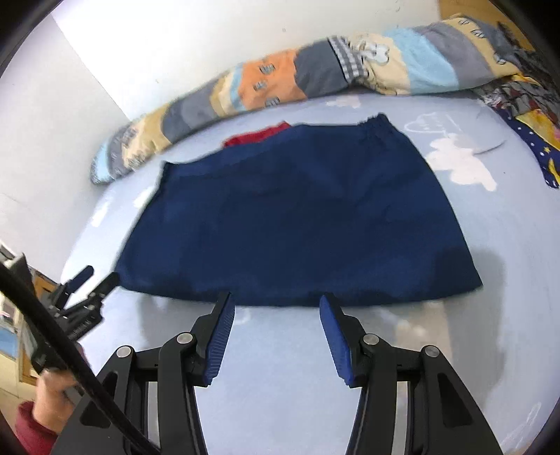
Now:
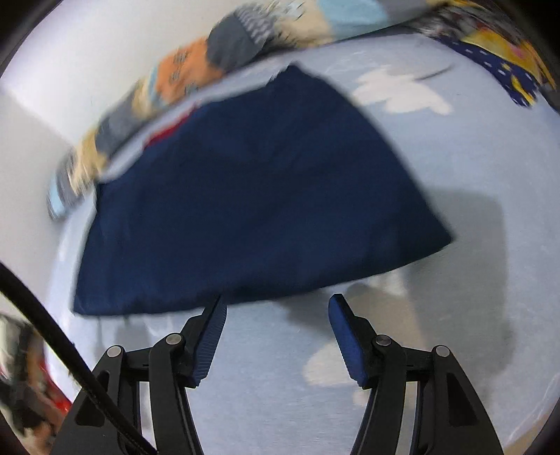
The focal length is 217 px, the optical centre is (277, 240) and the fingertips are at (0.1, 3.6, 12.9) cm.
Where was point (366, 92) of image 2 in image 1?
[435, 158]
